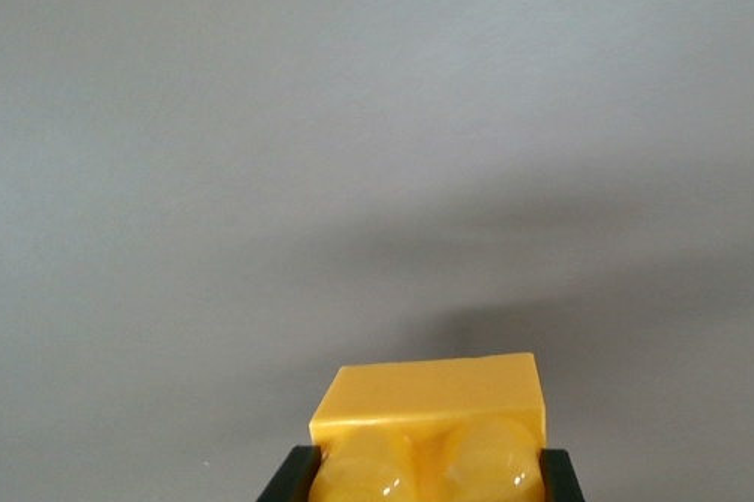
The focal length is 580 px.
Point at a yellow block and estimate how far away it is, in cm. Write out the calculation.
Position in the image: (426, 438)
Edges: (322, 461), (539, 448)
Size in pixels = √((539 − 322)² + (461 − 448)²) = 217 px
Actual size ≈ 5.6 cm
Distance from the camera = focal length × actual size / size in pixels = 580 × 5.6 / 217 = 15.0 cm
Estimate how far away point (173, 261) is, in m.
0.303
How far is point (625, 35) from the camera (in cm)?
26.4
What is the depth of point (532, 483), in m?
0.141
